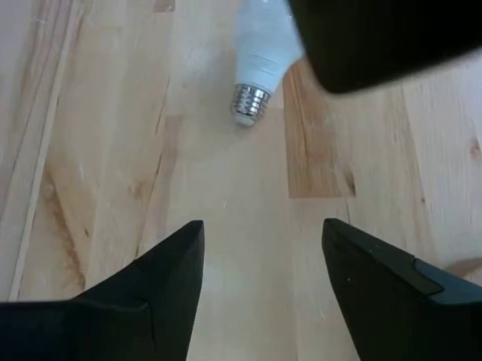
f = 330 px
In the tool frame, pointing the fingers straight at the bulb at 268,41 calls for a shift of 0.007m right and 0.064m up.
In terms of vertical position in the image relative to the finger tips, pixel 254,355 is further down.
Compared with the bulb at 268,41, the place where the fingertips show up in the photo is lower.
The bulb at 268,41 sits 0.220m from the camera.
